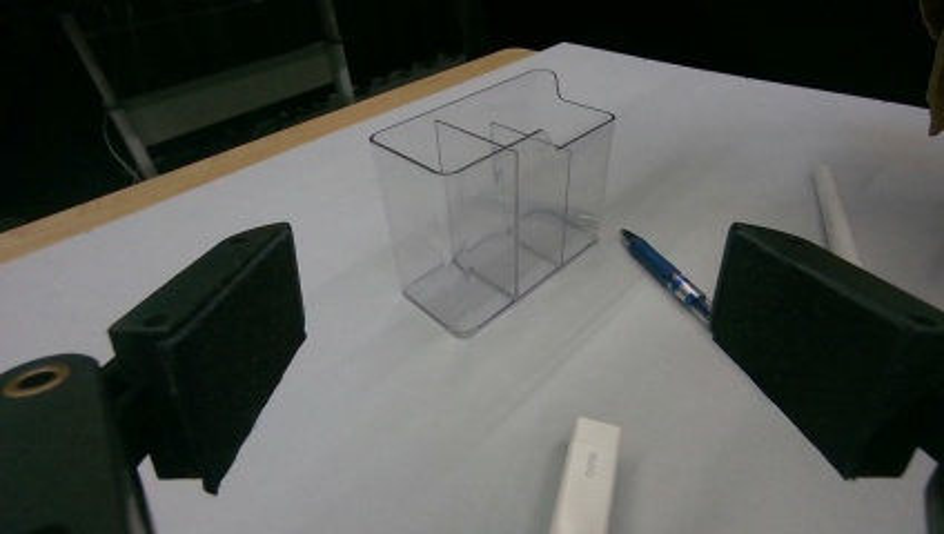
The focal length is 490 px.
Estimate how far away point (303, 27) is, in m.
2.130
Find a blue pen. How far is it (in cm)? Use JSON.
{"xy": [689, 294], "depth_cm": 26.7}
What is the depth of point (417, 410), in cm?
23.5
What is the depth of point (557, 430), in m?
0.222
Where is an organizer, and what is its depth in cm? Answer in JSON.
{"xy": [493, 165], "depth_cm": 21.6}
